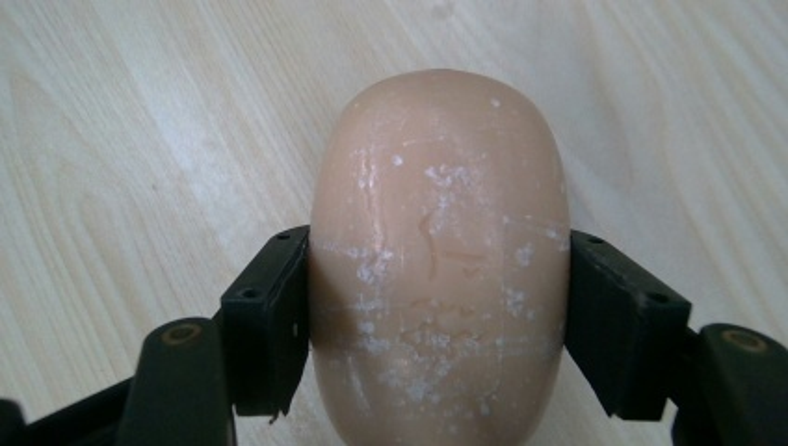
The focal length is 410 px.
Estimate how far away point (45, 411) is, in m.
0.14
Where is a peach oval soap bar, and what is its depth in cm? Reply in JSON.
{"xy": [439, 236], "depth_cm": 6.8}
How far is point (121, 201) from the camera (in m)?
0.14
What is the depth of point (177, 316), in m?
0.14
